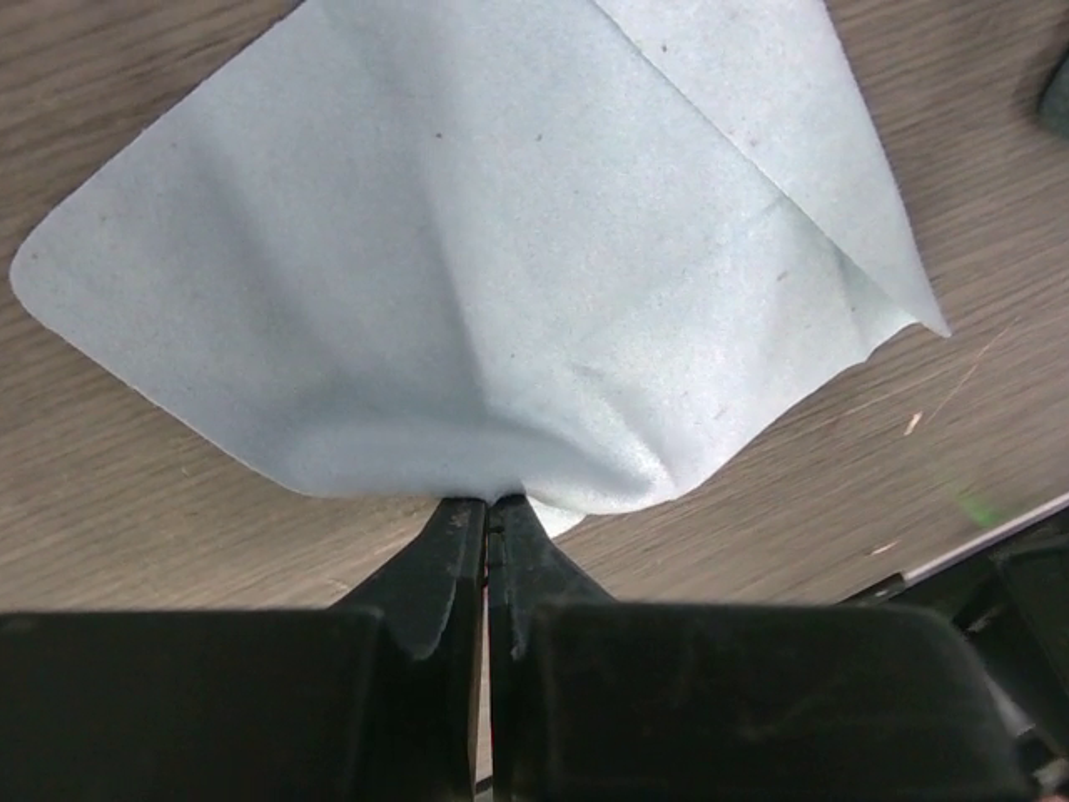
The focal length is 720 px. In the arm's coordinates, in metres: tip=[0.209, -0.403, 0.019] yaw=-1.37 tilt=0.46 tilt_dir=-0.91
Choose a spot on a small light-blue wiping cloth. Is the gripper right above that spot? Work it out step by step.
Small light-blue wiping cloth: at (455, 283)
Going straight down, the gripper lands at: (479, 487)
Gap right in the picture ≈ -0.004 m
Gap up in the picture ≈ 0.050 m
Picture right, in the arm's axes = (cos(yaw), sin(yaw)) = (cos(-1.37), sin(-1.37)) = (0.199, -0.980)
Picture up, in the arm's axes = (-sin(yaw), cos(yaw)) = (0.980, 0.199)
Move = gap right × picture right + gap up × picture up = -0.004 × (0.199, -0.980) + 0.050 × (0.980, 0.199) = (0.048, 0.014) m
Target = tip + move = (0.209, -0.403) + (0.048, 0.014) = (0.257, -0.389) m
Distance to move = √(0.048² + 0.014²) = 0.050 m
Lined up (within 0.02 m)? 0.050 ≥ 0.02, so no
